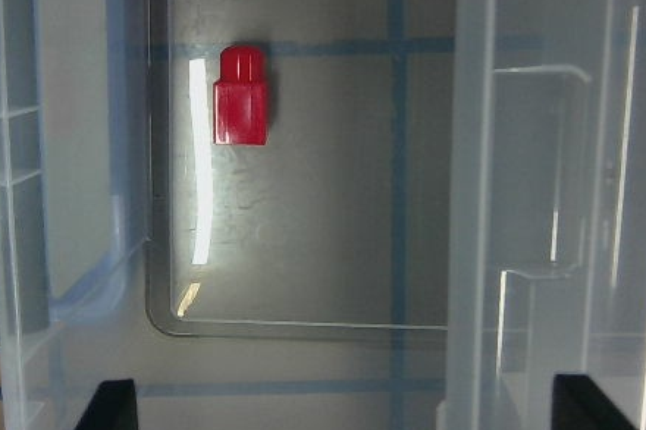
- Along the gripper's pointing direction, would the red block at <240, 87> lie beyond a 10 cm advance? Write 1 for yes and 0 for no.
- 1
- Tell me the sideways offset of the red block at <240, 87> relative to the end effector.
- Should be 4.2 cm to the left.
